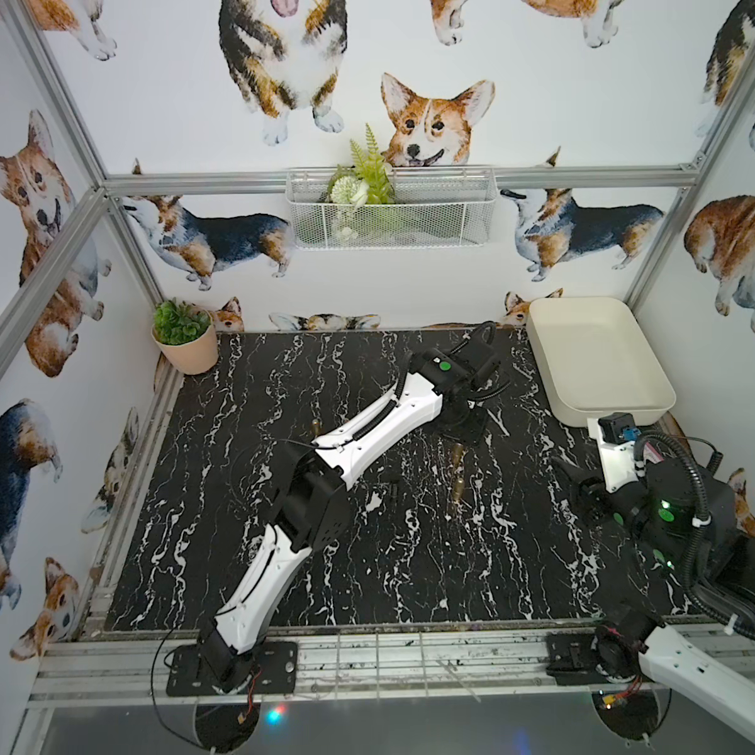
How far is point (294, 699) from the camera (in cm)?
73.3
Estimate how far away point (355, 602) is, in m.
0.820
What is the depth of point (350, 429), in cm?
58.1
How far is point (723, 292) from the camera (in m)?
0.921
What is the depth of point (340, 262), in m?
1.127
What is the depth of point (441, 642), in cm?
78.6
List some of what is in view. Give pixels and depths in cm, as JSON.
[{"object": "artificial fern with flower", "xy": [364, 182], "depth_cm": 83.2}, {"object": "aluminium front rail", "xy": [497, 667], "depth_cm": 75.7}, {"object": "potted green plant", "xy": [185, 331], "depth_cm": 105.5}]
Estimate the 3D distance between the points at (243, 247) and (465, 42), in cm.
60.4
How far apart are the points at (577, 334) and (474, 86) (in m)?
0.594
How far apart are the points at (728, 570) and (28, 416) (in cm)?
94.0
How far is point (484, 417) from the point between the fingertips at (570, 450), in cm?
15.9
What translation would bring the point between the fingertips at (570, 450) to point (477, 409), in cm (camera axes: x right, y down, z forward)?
-10.4, -4.9, 13.0
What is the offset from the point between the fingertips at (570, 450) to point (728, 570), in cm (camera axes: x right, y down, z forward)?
6.8, 8.1, -21.1
